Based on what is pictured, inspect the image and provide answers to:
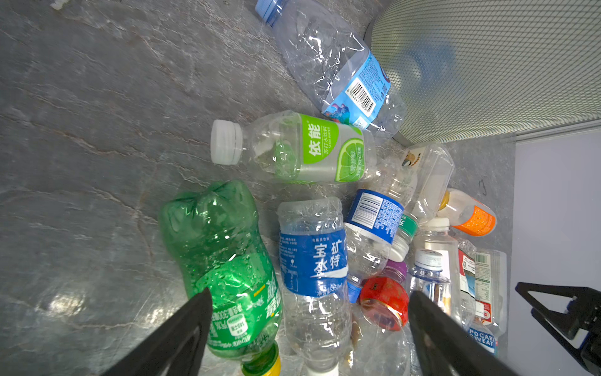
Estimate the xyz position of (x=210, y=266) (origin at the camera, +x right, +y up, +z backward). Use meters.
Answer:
(-0.060, -0.049, -0.136)

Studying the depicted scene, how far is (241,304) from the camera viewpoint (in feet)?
0.460

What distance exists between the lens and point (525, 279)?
22.98 inches

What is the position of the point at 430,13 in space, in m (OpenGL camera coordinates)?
(0.135, 0.172, -0.226)

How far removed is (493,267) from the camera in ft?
1.275

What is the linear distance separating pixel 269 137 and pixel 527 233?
2.734 feet

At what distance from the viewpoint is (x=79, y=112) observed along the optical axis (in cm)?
14.7

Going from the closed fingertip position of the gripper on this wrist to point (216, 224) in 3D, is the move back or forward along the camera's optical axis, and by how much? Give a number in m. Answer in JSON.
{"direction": "forward", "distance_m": 0.041}

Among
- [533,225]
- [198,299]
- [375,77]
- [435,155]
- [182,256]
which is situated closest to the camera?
[198,299]

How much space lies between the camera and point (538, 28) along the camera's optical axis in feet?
0.556

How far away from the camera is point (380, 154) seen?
1.045 feet

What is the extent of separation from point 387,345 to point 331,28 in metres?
0.322

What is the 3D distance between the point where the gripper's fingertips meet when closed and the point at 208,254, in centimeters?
7.4

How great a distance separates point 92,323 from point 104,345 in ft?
0.056

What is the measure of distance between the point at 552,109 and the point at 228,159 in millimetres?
301

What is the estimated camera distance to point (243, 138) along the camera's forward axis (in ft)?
0.532

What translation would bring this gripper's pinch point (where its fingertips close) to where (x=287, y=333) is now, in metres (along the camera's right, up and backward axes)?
(-0.014, -0.070, -0.089)

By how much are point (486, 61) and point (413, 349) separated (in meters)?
0.310

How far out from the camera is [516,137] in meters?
0.725

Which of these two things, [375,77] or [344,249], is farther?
[375,77]

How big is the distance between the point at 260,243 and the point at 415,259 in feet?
0.765

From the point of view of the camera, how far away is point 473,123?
25.1cm

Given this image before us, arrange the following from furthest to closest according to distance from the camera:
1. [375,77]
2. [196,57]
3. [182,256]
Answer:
[375,77]
[196,57]
[182,256]

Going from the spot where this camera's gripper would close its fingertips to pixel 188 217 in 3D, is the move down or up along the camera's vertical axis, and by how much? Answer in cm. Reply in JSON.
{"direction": "up", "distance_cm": 3.2}

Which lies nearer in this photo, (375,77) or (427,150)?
(375,77)

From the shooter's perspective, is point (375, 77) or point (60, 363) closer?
point (60, 363)

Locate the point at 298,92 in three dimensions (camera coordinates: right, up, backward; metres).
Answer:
(-0.007, 0.101, -0.246)
